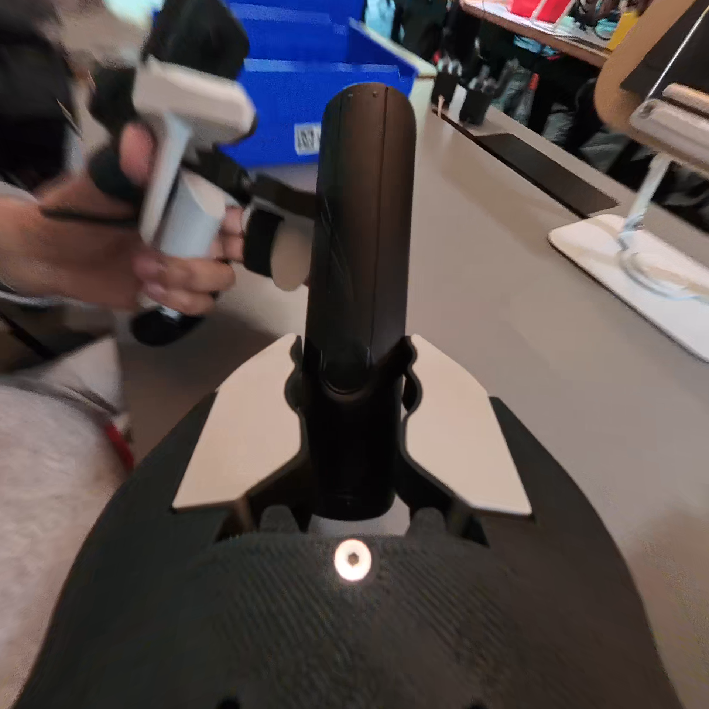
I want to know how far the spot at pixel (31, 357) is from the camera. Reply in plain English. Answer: From the lens, the spot at pixel (31, 357) is about 0.41 meters away.
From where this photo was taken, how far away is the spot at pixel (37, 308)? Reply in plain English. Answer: The image puts the spot at pixel (37, 308) at a depth of 0.99 meters.
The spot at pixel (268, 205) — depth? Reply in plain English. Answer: The spot at pixel (268, 205) has a depth from the camera of 0.18 meters.
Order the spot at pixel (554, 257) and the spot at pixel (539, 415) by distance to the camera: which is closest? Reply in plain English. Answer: For the spot at pixel (554, 257) versus the spot at pixel (539, 415), closer to the camera is the spot at pixel (539, 415).
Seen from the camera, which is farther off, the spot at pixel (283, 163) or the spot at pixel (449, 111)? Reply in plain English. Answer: As for the spot at pixel (283, 163) and the spot at pixel (449, 111), the farther away is the spot at pixel (449, 111).
